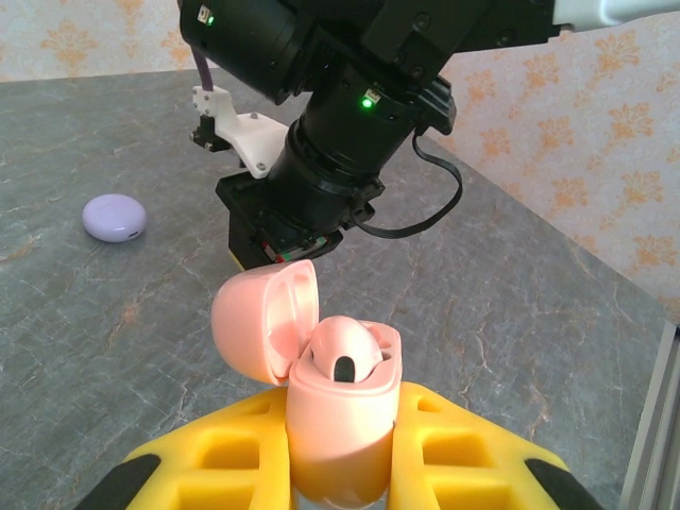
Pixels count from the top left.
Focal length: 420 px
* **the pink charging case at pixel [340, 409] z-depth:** 0.066m
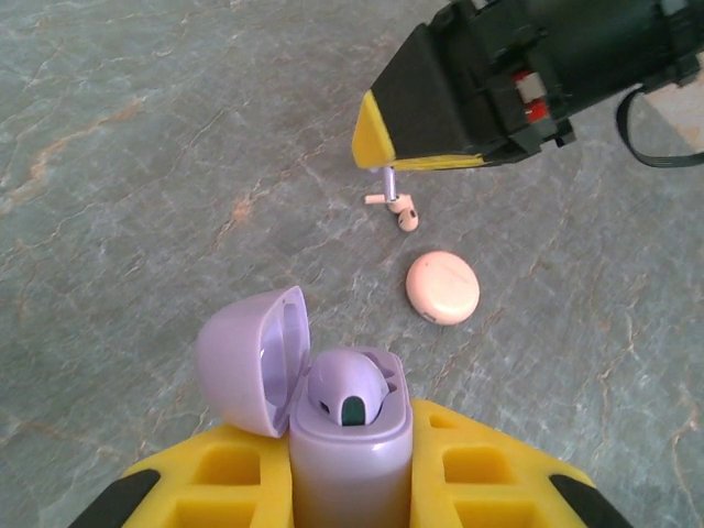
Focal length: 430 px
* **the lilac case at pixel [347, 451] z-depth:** 0.061m
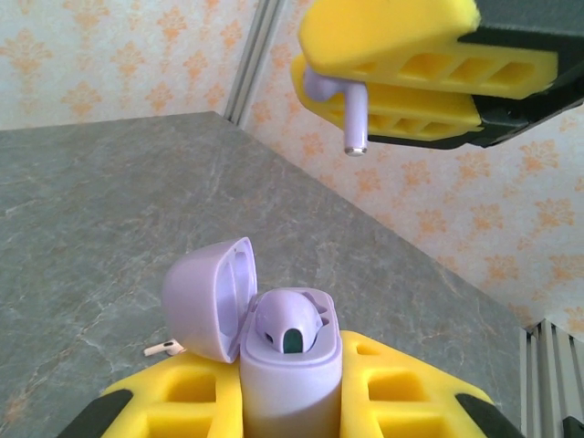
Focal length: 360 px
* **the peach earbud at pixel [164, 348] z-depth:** 0.300m
